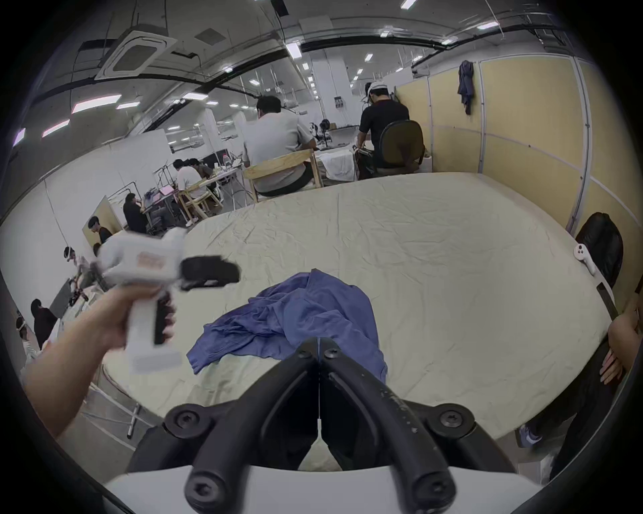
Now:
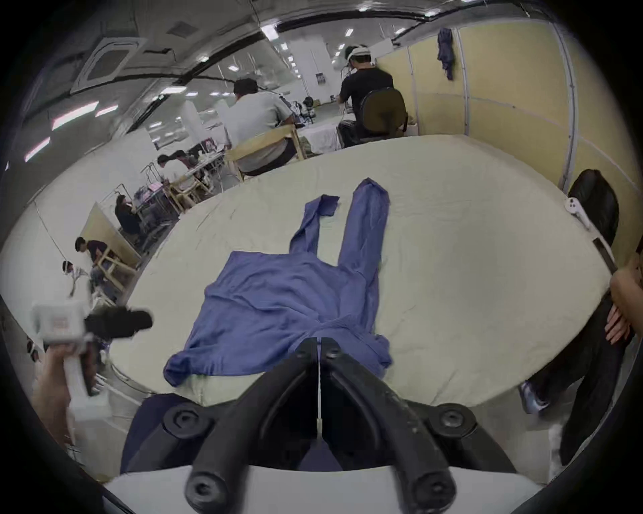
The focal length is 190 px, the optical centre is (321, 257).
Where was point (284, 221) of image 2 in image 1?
[303, 254]
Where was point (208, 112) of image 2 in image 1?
[226, 122]
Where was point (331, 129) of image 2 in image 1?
[347, 156]
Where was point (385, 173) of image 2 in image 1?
[402, 210]
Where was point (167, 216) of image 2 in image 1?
[175, 222]
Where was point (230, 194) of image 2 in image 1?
[245, 214]
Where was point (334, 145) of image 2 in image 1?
[350, 172]
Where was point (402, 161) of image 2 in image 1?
[421, 200]
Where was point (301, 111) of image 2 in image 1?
[317, 133]
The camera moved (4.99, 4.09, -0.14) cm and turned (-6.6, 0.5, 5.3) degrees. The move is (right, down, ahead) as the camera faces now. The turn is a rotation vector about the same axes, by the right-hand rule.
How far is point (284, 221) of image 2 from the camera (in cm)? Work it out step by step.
Same point in image 1: (303, 254)
Lens distortion: small
Without the rotation = (303, 254) rotated by (6.6, -0.5, -5.3) degrees = (300, 234)
Disparity in x = 300 - 284 = 16 px
Pixels from centre = 300 - 321 = -21 px
Depth = (focal length * move right - pixels from centre * move ahead) / disparity = (190 * 4.99 - (-21) * (-0.14)) / 16 = (948.1 - 2.94) / 16 = 945.16 / 16 = 59.1 cm
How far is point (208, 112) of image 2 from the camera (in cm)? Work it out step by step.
Same point in image 1: (226, 122)
Lens distortion: too large to triangulate
Depth by eye: about 459.9 cm
